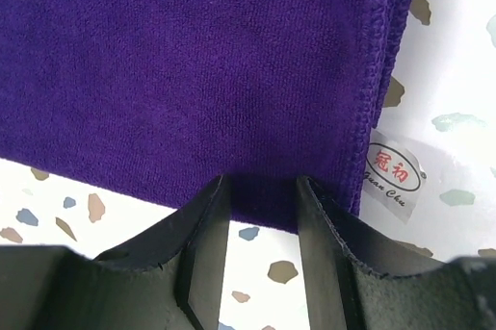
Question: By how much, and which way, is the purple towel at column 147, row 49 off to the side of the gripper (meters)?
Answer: Left 0.045 metres

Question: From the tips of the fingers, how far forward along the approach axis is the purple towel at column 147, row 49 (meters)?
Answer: 0.039 metres

